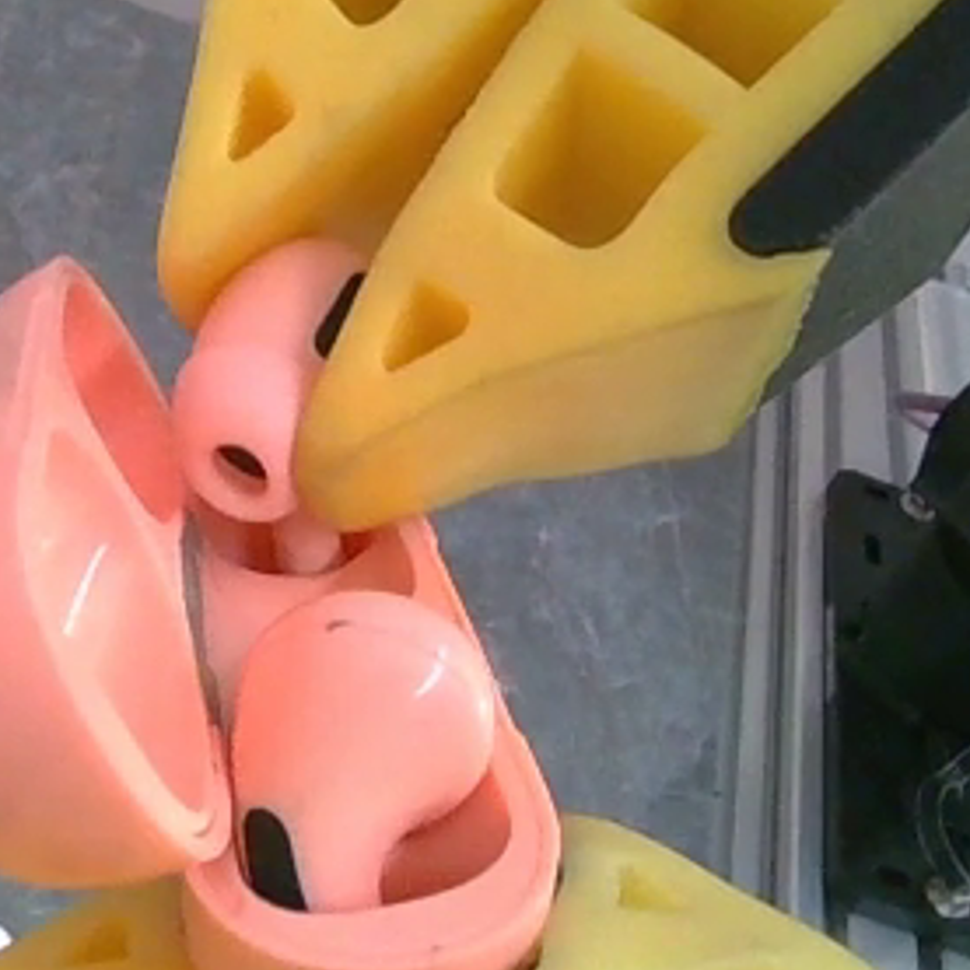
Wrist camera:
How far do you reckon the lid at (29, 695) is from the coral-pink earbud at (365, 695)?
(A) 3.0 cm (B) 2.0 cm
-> (B) 2.0 cm
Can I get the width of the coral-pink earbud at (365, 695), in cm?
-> 1.4 cm.
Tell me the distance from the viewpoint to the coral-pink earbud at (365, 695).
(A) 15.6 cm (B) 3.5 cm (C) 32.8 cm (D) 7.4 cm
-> (D) 7.4 cm
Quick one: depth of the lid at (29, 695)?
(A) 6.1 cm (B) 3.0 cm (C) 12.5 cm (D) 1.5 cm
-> (A) 6.1 cm
